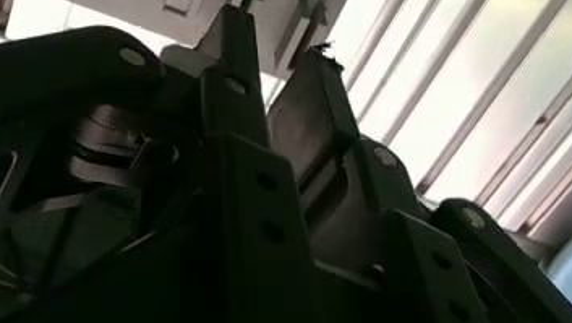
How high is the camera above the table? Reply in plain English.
The lens's height over the table is 12.8 in.
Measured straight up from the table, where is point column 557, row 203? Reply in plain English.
Point column 557, row 203 is 0.0 in above the table.
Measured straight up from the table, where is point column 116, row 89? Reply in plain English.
Point column 116, row 89 is 9.4 in above the table.
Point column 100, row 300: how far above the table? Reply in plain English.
Measured up from the table, point column 100, row 300 is at 10.9 in.
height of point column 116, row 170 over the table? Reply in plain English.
Measured up from the table, point column 116, row 170 is at 9.5 in.
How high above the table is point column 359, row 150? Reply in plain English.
Measured up from the table, point column 359, row 150 is at 8.9 in.
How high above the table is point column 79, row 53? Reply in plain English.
Measured up from the table, point column 79, row 53 is at 9.2 in.
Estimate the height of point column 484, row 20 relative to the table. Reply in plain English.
Relative to the table, the height of point column 484, row 20 is 0.0 in.
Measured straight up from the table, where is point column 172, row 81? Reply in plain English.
Relative to the table, the height of point column 172, row 81 is 8.9 in.
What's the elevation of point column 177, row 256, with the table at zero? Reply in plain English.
Relative to the table, the height of point column 177, row 256 is 10.5 in.
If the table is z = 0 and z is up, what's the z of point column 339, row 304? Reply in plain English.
Point column 339, row 304 is 10.5 in above the table.
